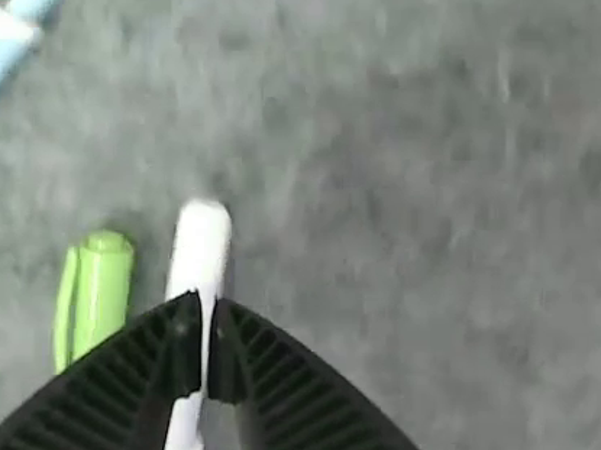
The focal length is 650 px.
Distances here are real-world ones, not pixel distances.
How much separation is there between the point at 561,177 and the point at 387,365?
0.061m

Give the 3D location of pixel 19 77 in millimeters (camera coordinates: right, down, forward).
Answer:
(-61, -32, 137)

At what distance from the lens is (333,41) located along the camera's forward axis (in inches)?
5.56

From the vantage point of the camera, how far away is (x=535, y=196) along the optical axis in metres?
0.156

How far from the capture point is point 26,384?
0.522 ft

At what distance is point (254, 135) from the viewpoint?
0.477 ft

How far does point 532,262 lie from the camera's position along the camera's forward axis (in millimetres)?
161

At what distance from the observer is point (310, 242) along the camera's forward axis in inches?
6.08

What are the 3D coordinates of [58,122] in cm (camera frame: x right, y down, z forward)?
(-5.3, -2.3, 14.1)

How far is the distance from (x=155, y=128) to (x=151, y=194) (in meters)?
0.015

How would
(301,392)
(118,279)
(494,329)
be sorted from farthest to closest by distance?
1. (494,329)
2. (118,279)
3. (301,392)

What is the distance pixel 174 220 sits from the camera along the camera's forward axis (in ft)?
0.491

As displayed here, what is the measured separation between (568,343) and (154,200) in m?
0.108

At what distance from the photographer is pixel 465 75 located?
0.146m

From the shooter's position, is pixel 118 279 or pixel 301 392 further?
pixel 118 279

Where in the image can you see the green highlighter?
(93, 291)

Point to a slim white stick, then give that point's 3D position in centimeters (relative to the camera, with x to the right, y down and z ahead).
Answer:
[200,242], at (-2.2, 0.4, 14.5)

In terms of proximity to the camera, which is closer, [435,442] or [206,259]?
[206,259]

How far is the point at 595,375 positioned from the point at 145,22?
0.140 metres
